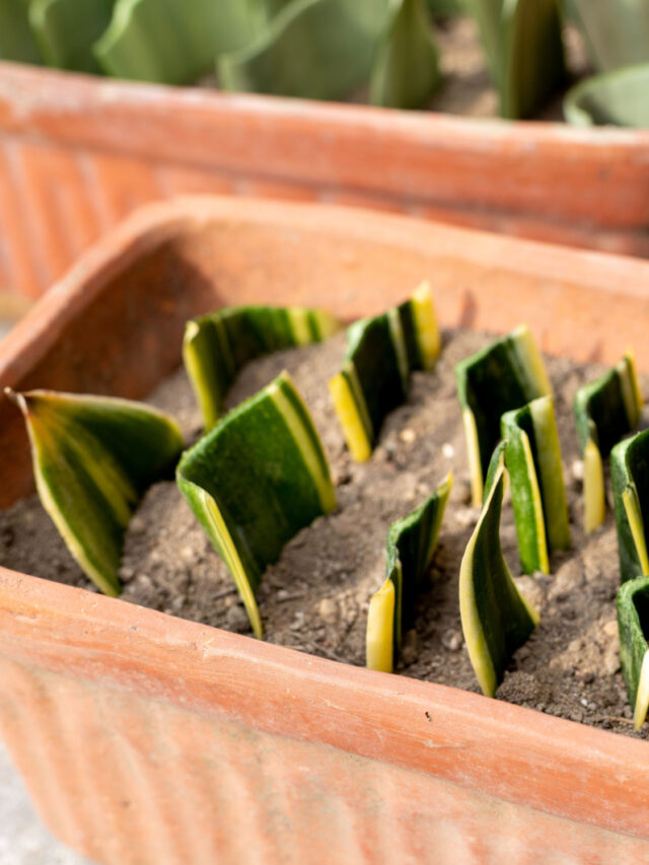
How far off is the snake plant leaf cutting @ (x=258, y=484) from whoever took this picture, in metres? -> approximately 0.497 m
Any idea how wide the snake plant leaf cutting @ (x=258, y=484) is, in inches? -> approximately 1.8 in
